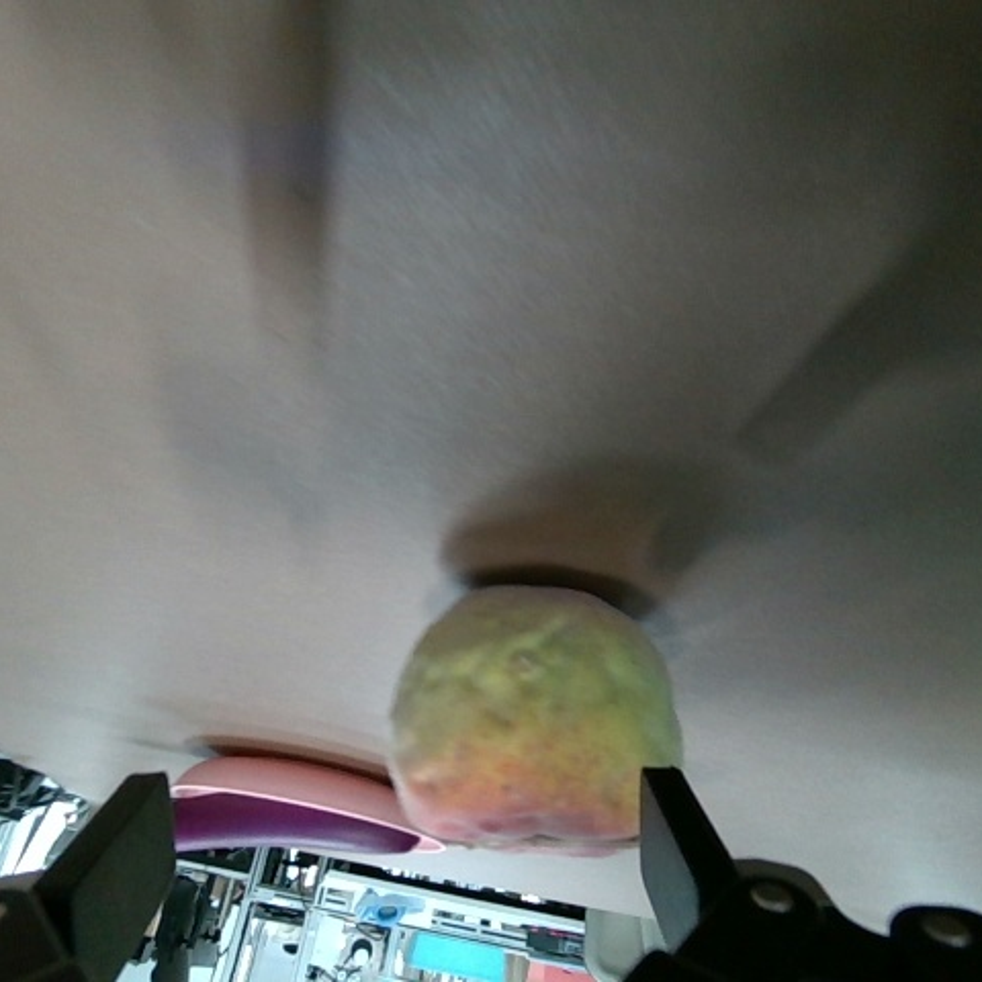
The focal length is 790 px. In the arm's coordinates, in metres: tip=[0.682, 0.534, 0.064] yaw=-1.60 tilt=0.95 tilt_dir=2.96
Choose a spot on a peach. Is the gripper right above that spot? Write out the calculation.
Peach: pixel (537, 717)
Spot straight below the gripper: (464, 520)
Error right in the picture ≈ 0.024 m
Error up in the picture ≈ -0.003 m
Picture right, in the arm's axes = (cos(yaw), sin(yaw)) = (cos(-1.60), sin(-1.60)) = (-0.029, -1.000)
Picture up, in the arm's axes = (-sin(yaw), cos(yaw)) = (1.000, -0.029)
Move = error right × picture right + error up × picture up = 0.024 × (-0.029, -1.000) + (-0.003) × (1.000, -0.029) = (-0.004, -0.024) m
Target = tip + move = (0.682, 0.534) + (-0.004, -0.024) = (0.678, 0.510) m
Distance to move = √((-0.004)² + (-0.024)²) = 0.024 m
Lined up (within 0.02 m)? 0.024 ≥ 0.02, so no
